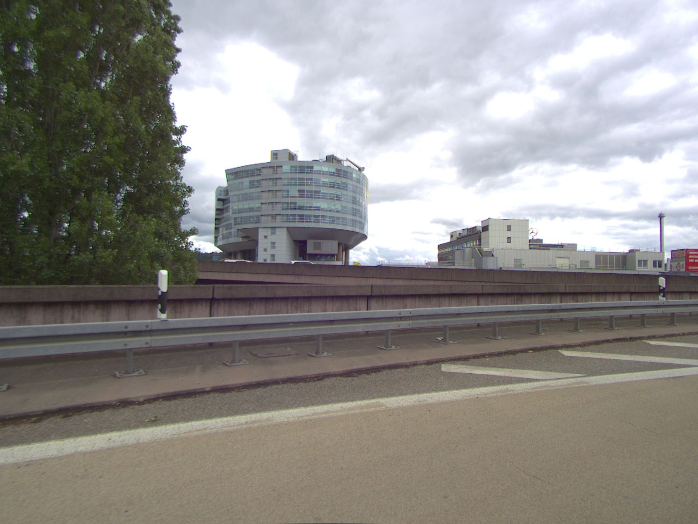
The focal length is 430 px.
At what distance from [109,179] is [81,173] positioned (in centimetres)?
149

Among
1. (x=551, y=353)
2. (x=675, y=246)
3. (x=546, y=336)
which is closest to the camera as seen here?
(x=551, y=353)

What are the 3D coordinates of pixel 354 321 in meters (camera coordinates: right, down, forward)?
(0.07, 0.88, 6.56)

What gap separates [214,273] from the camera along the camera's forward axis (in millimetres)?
37635

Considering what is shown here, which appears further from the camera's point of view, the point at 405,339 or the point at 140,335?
the point at 405,339

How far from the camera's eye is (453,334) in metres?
8.53

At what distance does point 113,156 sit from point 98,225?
1.93 metres

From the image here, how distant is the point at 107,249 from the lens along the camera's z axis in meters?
11.1

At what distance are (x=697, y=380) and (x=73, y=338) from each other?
775cm

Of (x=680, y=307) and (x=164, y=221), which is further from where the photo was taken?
(x=164, y=221)

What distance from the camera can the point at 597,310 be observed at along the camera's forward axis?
990 centimetres

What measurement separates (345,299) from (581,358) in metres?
4.04

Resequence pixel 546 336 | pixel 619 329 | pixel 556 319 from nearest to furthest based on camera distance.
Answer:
pixel 546 336 → pixel 619 329 → pixel 556 319

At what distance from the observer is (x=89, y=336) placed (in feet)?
15.0

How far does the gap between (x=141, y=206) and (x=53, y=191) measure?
2.25 meters

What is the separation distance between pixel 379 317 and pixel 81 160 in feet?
29.0

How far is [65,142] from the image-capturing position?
33.4 feet

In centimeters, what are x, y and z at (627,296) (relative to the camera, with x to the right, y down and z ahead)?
(811, 98, 1286)

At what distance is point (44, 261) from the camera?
10405 mm

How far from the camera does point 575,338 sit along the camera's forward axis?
8.65 metres

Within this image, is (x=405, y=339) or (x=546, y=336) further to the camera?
(x=546, y=336)

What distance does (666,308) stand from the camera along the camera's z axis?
13.7 meters

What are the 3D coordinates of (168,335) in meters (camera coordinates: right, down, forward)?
(-2.14, 0.84, 4.99)
